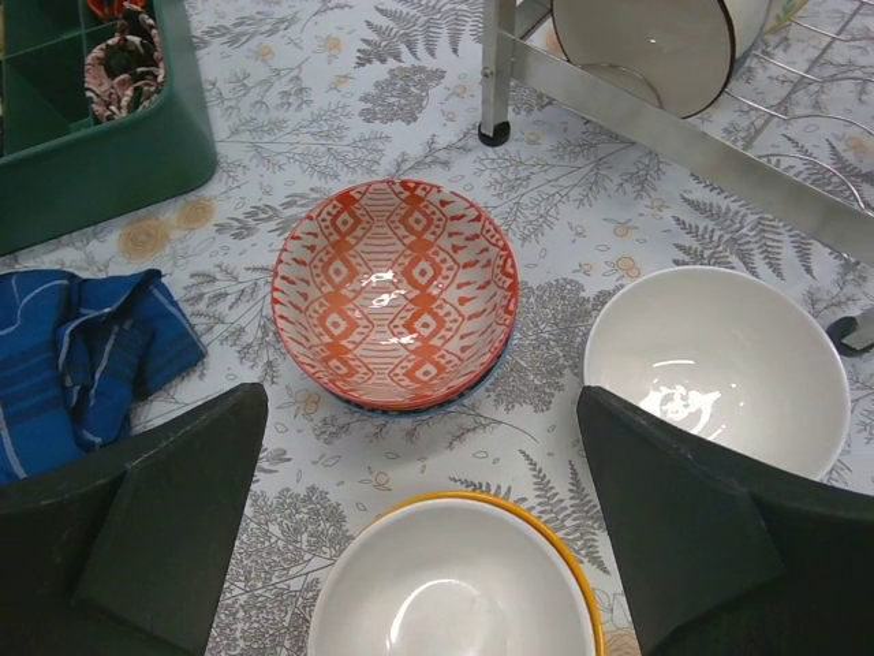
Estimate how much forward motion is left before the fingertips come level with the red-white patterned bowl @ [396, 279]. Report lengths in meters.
Approx. 0.135 meters
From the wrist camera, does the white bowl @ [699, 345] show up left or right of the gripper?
Right
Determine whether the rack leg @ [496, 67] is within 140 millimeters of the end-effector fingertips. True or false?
False
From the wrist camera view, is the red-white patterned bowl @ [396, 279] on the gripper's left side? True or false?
True
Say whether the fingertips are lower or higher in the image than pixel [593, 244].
Lower
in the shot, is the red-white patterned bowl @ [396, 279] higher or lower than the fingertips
Higher
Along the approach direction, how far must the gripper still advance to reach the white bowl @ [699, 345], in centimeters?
Approx. 10.4 centimeters
